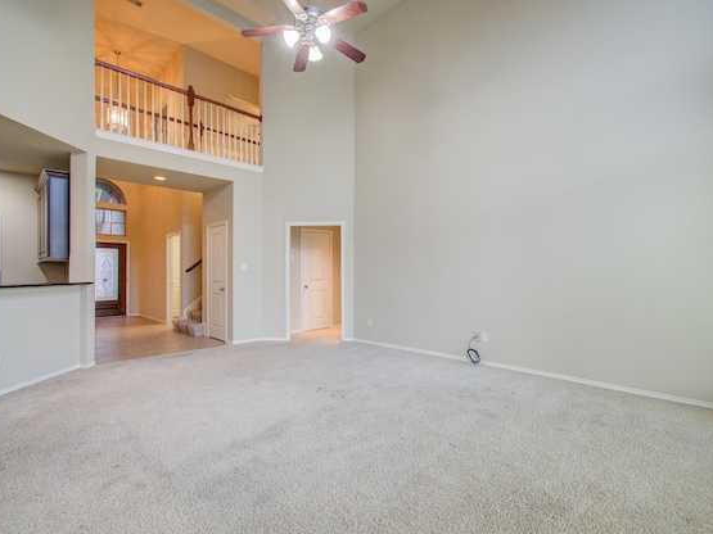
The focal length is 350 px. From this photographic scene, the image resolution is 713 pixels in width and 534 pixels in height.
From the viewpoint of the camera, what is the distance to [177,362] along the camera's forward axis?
4.52 meters

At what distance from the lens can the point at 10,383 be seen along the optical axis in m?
3.44

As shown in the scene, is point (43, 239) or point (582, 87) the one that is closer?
point (582, 87)

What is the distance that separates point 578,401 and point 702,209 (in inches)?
78.9

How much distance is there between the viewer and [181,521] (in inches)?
64.2

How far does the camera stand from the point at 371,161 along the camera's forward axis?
5711 mm

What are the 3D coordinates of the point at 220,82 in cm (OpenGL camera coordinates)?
(-312, 421, -804)

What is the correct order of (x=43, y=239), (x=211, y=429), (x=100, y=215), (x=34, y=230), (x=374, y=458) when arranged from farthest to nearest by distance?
(x=100, y=215) > (x=34, y=230) > (x=43, y=239) > (x=211, y=429) > (x=374, y=458)

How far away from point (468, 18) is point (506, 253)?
3097 mm

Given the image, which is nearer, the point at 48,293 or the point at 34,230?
the point at 48,293

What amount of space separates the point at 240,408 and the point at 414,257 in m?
3.13

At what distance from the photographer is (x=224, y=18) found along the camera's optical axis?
6042 mm

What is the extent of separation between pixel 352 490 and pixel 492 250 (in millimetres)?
3298

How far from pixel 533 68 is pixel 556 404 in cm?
360

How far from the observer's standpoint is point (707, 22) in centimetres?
306

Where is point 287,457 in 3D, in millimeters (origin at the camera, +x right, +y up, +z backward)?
(-433, -1188, -2190)

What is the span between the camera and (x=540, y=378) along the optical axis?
152 inches

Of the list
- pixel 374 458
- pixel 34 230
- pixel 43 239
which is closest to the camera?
pixel 374 458

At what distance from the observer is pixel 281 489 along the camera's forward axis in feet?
6.12

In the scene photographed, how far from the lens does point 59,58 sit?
12.7 ft

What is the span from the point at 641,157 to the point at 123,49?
951 centimetres

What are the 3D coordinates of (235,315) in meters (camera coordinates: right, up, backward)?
(-1.97, -0.79, -5.73)

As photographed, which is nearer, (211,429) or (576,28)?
(211,429)
